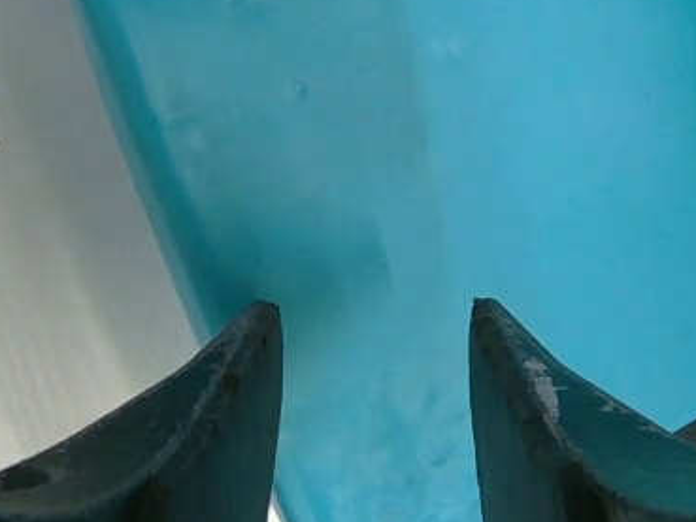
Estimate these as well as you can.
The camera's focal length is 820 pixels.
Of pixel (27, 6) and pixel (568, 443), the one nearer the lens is pixel (568, 443).
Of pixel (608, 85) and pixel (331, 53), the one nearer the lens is pixel (331, 53).
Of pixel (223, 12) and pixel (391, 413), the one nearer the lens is pixel (223, 12).
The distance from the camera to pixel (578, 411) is 9.2 centimeters.
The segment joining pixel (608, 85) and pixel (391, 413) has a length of 8.5 centimeters.
